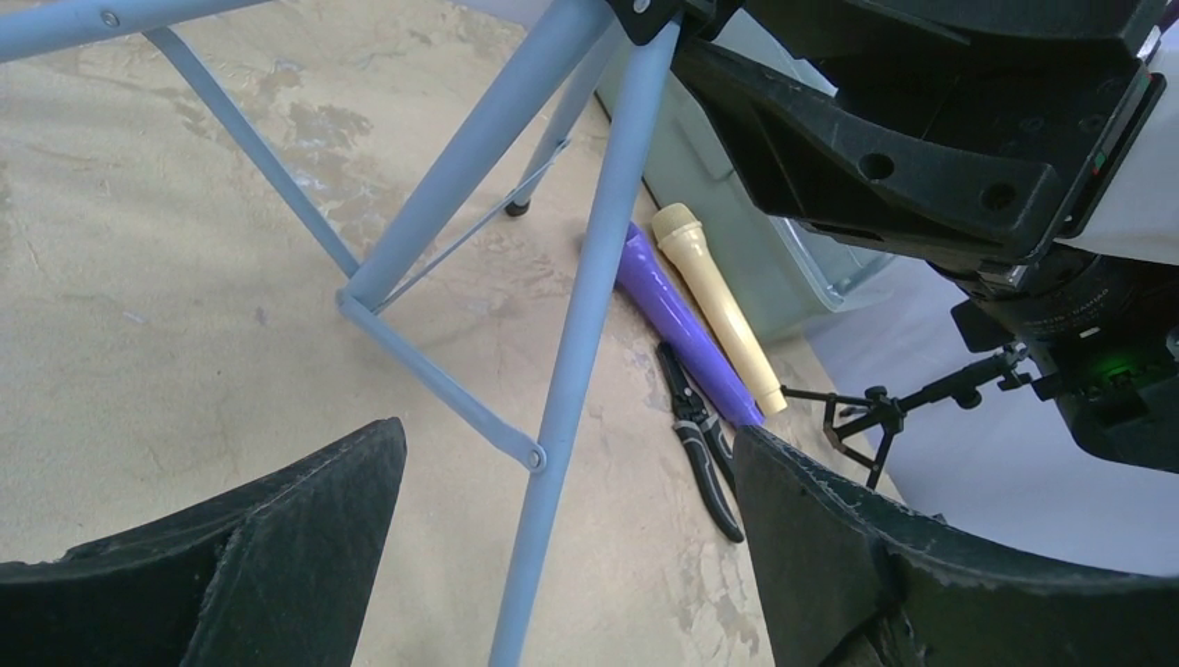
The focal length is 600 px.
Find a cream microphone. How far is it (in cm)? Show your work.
Location: (677, 228)
Endpoints: (665, 207), (769, 415)
Apparent size = sqrt((769 - 665)^2 + (415 - 207)^2) = 233 px
True size ≈ 23.1 cm
Distance = focal length * true size / apparent size = 600 * 23.1 / 233 = 59.5 cm
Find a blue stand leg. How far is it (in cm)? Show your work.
Location: (452, 184)
Endpoints: (457, 132), (494, 163)
Apparent size = sqrt((494 - 457)^2 + (163 - 132)^2) = 48 px
True size ≈ 1.8 cm
Distance = focal length * true size / apparent size = 600 * 1.8 / 48 = 22.5 cm
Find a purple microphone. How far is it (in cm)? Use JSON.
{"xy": [644, 281], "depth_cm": 52.5}
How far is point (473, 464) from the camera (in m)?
0.353
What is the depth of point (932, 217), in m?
0.173
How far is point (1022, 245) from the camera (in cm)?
15.8
